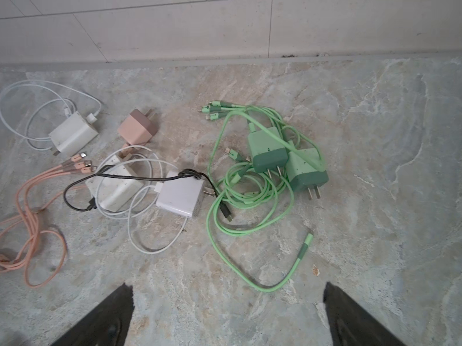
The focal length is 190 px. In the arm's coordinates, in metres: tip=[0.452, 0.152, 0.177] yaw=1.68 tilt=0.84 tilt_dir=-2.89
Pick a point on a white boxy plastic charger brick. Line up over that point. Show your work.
White boxy plastic charger brick: pixel (180, 196)
Spot straight below the gripper: (244, 276)
Error right in the image ≈ -0.078 m
Error up in the image ≈ 0.091 m
Image right, in the arm's axes = (cos(yaw), sin(yaw)) = (cos(1.68), sin(1.68)) = (-0.109, 0.994)
Image up, in the arm's axes = (-sin(yaw), cos(yaw)) = (-0.994, -0.109)
Move = error right × image right + error up × image up = -0.078 × (-0.109, 0.994) + 0.091 × (-0.994, -0.109) = (-0.082, -0.087) m
Target = tip + move = (0.452, 0.152) + (-0.082, -0.087) = (0.370, 0.065) m
Length of the move = √((-0.082)² + (-0.087)²) = 0.120 m
Lined up before moving (within 0.02 m)? 0.120 ≥ 0.02, so no
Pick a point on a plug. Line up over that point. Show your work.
Plug: pixel (268, 152)
Spot straight below the gripper: (244, 276)
Error right in the image ≈ 0.038 m
Error up in the image ≈ 0.136 m
Image right, in the arm's axes = (cos(yaw), sin(yaw)) = (cos(1.68), sin(1.68)) = (-0.109, 0.994)
Image up, in the arm's axes = (-sin(yaw), cos(yaw)) = (-0.994, -0.109)
Move = error right × image right + error up × image up = 0.038 × (-0.109, 0.994) + 0.136 × (-0.994, -0.109) = (-0.139, 0.023) m
Target = tip + move = (0.452, 0.152) + (-0.139, 0.023) = (0.313, 0.175) m
Length of the move = √((-0.139)² + 0.023²) = 0.141 m
Lined up before moving (within 0.02 m)? 0.141 ≥ 0.02, so no
